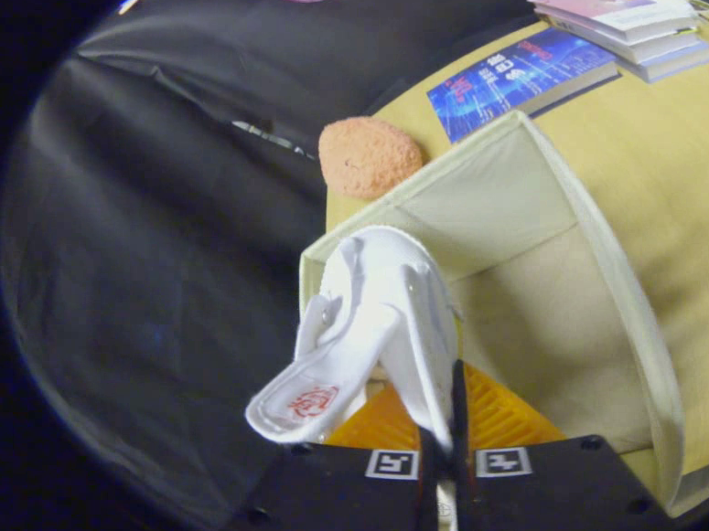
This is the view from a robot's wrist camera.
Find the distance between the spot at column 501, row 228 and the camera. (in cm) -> 22.4
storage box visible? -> Yes
